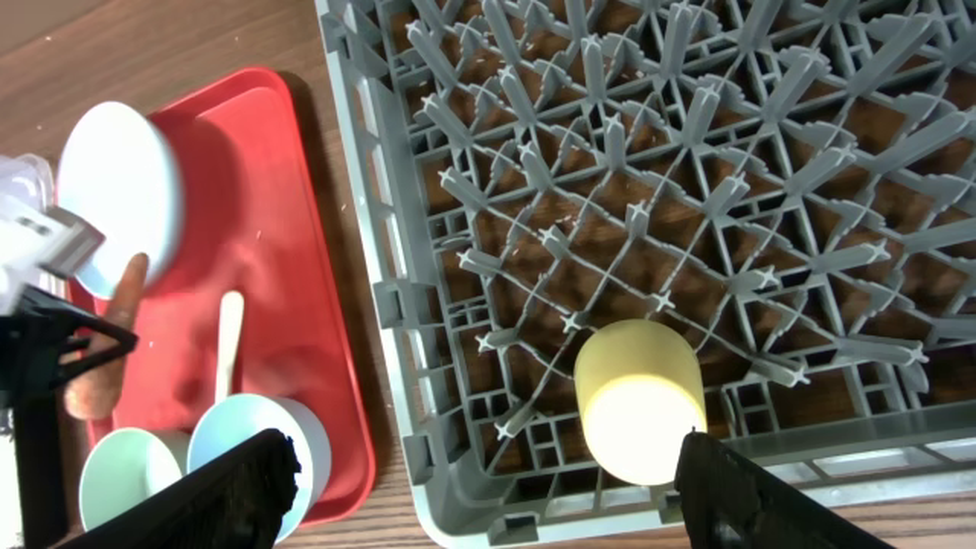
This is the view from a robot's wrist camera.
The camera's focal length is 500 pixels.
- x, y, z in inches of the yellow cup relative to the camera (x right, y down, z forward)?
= 2.9, 1.8, 9.1
